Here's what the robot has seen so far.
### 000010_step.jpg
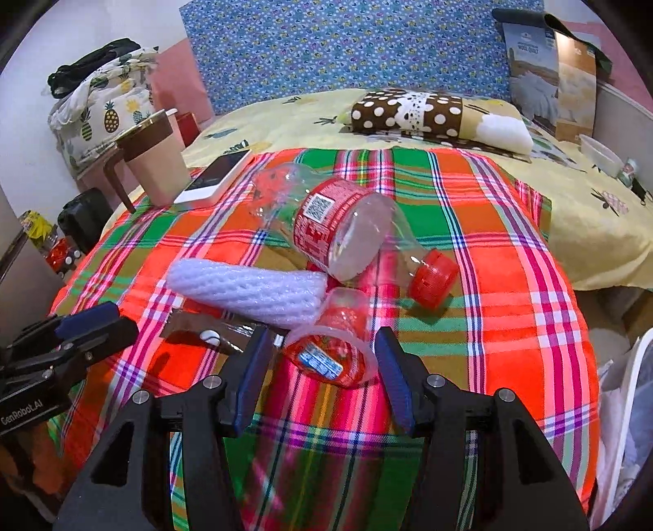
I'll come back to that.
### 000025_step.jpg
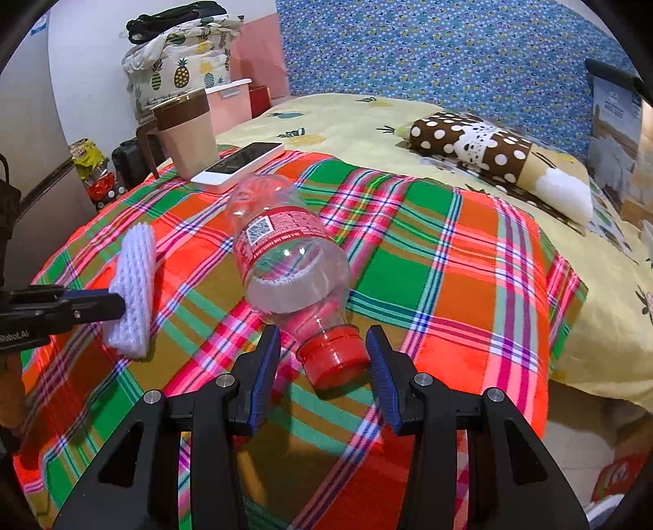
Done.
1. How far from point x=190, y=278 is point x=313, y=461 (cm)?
15.7 centimetres.
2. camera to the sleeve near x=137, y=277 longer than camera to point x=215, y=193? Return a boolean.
False
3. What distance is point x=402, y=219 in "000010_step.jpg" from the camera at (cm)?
14.1 centimetres.
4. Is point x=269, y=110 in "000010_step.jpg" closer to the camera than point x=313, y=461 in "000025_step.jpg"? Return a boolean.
False
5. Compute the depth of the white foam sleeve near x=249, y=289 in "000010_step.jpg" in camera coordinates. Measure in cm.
13.8 centimetres.
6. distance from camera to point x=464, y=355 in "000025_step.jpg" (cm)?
12.5 centimetres.
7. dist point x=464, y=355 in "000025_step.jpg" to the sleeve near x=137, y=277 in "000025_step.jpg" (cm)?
22.4 centimetres.
